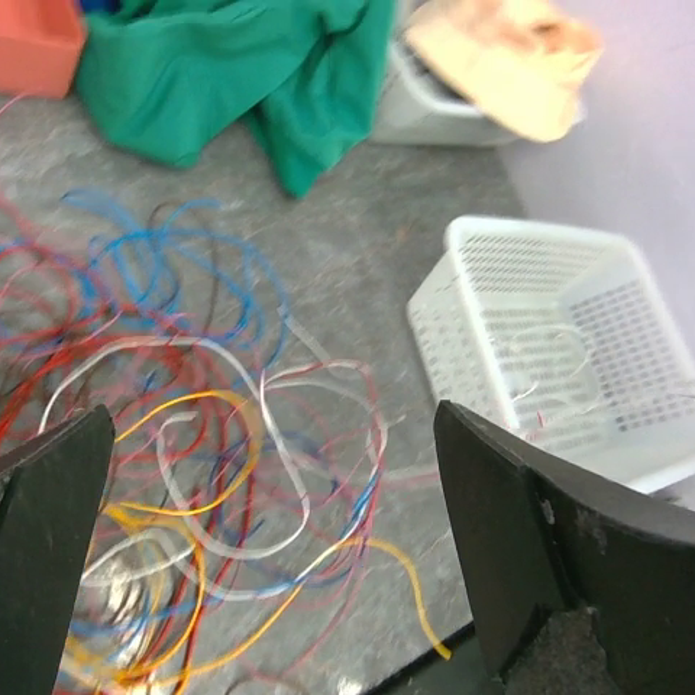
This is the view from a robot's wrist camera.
After a horizontal flip of this frame, like a selfie preview, where would the green cloth at pixel <173, 68> appear: left or right? Return JSON.

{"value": "right"}

Should a rope on the orange box at pixel <12, 47> be pulled rightwards to centre it in the frame? Return JSON.

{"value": "yes"}

After a quarter turn to the right, which edge would the orange box at pixel <12, 47> be closer to, the bottom or top? Return JSON.

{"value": "top"}

